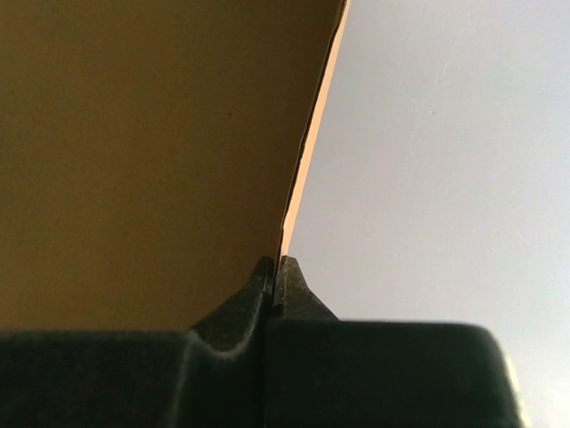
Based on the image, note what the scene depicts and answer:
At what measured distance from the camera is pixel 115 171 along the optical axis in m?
0.18

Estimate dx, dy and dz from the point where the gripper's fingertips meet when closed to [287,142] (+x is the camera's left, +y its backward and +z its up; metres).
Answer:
(-0.004, -0.019, 0.050)

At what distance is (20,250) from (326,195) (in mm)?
475

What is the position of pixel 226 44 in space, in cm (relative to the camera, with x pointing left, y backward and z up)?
(2.6, -17.2, 7.5)

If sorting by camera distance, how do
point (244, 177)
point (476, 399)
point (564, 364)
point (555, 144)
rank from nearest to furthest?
1. point (476, 399)
2. point (244, 177)
3. point (555, 144)
4. point (564, 364)

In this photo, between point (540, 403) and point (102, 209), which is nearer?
point (102, 209)

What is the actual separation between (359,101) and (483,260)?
0.32 m

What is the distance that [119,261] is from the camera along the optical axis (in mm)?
186

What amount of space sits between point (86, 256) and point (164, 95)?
0.09 metres

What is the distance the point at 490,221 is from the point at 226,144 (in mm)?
531

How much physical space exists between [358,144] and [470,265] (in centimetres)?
27.1

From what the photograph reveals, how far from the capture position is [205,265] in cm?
18.0

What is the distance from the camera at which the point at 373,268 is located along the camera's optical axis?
66.3 centimetres

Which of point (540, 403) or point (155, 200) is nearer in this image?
point (155, 200)

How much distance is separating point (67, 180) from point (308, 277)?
551mm

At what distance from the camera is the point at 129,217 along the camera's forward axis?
184mm

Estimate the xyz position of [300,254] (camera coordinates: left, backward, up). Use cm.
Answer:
(-2.8, -68.1, -7.1)

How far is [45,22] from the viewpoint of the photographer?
0.18 meters

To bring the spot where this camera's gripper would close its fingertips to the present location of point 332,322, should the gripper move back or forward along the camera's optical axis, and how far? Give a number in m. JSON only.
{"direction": "back", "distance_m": 0.116}

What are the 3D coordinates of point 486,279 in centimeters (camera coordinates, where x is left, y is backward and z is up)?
(-33.2, -62.1, -10.7)

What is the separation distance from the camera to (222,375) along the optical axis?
0.05m

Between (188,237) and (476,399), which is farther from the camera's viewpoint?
(188,237)

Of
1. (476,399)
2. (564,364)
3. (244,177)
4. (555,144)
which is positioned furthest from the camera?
(564,364)

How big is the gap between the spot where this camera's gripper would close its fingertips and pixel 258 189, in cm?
3.9

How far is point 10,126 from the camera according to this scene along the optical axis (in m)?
0.18

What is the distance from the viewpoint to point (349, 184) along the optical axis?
604 mm

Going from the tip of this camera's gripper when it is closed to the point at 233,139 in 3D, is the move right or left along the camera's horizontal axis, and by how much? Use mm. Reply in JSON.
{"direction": "left", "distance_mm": 20}
